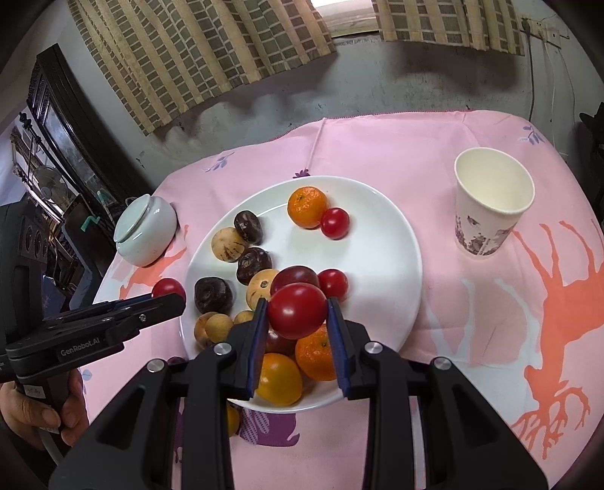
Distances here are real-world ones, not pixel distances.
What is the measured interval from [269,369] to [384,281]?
123 millimetres

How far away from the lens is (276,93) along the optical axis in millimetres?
728

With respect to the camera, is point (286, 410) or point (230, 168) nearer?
point (286, 410)

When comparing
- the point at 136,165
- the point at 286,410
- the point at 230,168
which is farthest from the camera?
the point at 136,165

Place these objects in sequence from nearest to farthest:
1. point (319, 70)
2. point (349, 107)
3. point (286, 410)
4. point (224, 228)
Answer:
point (286, 410) < point (224, 228) < point (319, 70) < point (349, 107)

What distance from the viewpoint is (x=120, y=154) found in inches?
40.28

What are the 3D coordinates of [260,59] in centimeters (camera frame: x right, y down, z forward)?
(-11.3, -54.7, 50.7)

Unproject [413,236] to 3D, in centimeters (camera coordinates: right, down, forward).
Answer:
(9.8, -0.9, 18.2)

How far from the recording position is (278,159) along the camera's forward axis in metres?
0.37

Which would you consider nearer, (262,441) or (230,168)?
(262,441)

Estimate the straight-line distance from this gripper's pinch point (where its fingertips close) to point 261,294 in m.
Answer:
0.08

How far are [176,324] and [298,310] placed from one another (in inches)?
9.27

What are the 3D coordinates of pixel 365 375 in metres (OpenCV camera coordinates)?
(0.022, 0.044, 0.068)

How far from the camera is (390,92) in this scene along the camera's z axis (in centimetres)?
63.2

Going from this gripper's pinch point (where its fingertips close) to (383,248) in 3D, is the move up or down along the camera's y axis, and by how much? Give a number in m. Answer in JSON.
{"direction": "up", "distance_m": 0.035}

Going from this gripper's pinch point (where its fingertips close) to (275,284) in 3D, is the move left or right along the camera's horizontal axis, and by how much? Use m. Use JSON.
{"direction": "left", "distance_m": 0.020}

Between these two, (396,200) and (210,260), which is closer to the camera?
(396,200)

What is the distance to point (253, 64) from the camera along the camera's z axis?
19.38 inches

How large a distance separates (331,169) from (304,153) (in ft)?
0.26

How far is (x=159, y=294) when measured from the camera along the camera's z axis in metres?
0.16

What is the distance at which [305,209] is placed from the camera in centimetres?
24.3

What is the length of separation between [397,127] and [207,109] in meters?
0.84

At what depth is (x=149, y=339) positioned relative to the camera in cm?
26.4

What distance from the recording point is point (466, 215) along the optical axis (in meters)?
0.15

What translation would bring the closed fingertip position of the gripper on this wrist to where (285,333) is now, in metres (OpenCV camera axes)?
(-0.008, 0.008, -0.015)

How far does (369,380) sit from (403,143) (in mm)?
312

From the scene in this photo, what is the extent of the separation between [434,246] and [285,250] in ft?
0.53
